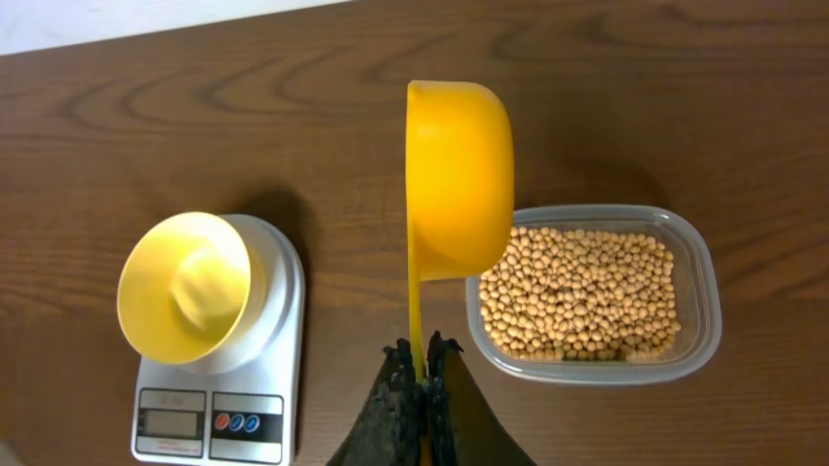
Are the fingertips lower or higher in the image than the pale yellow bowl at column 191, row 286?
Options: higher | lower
lower
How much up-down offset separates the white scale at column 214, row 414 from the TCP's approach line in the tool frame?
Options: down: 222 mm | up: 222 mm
down: 222 mm
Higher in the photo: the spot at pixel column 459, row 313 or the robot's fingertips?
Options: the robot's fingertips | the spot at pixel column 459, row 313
the spot at pixel column 459, row 313
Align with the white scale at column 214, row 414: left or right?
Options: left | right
left
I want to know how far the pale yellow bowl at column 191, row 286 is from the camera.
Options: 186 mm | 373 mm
373 mm
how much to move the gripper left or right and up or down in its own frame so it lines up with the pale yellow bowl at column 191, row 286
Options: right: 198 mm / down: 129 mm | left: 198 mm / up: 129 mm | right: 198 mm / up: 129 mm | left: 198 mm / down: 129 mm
left: 198 mm / down: 129 mm
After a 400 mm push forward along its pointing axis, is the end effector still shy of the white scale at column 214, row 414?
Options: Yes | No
No
